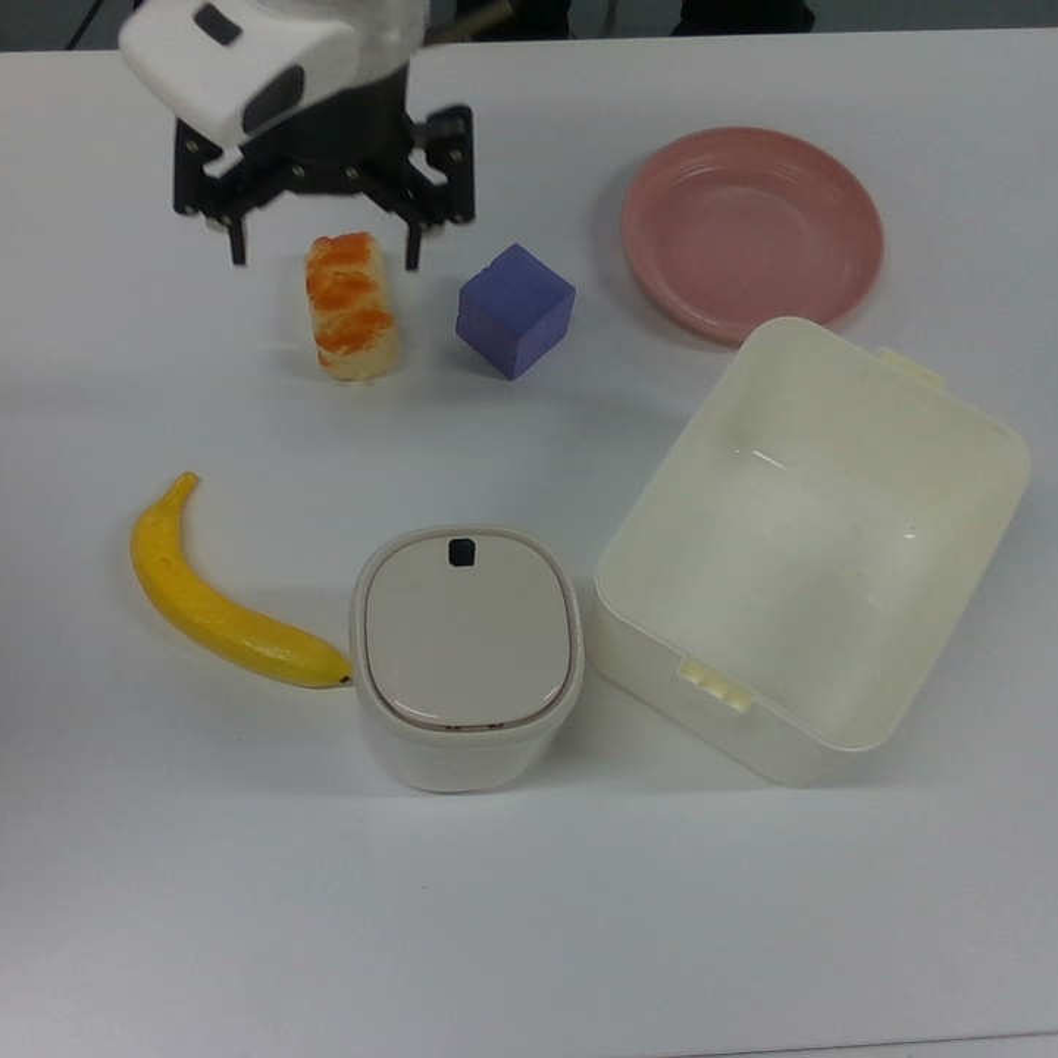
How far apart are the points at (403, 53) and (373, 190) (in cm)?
10.2
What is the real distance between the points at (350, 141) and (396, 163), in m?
0.054
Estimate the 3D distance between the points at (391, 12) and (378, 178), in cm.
12.4
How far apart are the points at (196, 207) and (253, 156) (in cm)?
4.9
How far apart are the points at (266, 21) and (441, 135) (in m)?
0.137
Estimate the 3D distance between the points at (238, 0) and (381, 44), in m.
0.059
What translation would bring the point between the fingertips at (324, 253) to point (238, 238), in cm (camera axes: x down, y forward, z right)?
-0.2, -2.7, -4.3
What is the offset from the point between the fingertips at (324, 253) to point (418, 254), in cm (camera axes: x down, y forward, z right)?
0.3, -1.0, 5.1
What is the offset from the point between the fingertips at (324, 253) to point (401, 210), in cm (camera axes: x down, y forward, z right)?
-1.1, -5.1, 4.3
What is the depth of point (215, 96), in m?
0.505
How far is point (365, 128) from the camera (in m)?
0.579
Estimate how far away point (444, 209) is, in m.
0.670
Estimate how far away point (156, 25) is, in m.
0.514
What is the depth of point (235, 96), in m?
0.504
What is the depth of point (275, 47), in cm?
50.5
